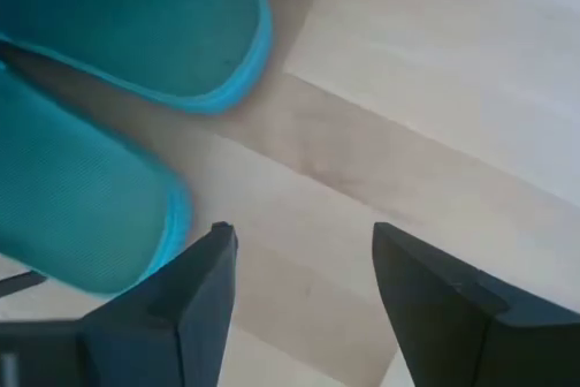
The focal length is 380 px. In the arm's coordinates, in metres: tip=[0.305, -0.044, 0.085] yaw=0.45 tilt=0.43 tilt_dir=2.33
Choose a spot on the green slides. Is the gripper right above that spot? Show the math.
Green slides: at (24, 192)
Going straight down, the gripper lands at: (321, 223)
Gap right in the picture: about -0.167 m
Gap up in the picture: about 0.017 m
Picture right, in the arm's axes = (cos(yaw), sin(yaw)) = (cos(0.45), sin(0.45)) = (0.900, 0.435)
Picture up, in the arm's axes = (-sin(yaw), cos(yaw)) = (-0.435, 0.900)
Move = gap right * picture right + gap up * picture up = -0.167 * (0.900, 0.435) + 0.017 * (-0.435, 0.900) = (-0.158, -0.057) m
Target = tip + move = (0.305, -0.044) + (-0.158, -0.057) = (0.147, -0.101) m
Distance to move = sqrt((-0.158)^2 + (-0.057)^2) = 0.168 m
Lined up (within 0.02 m)? 0.168 >= 0.02, so no
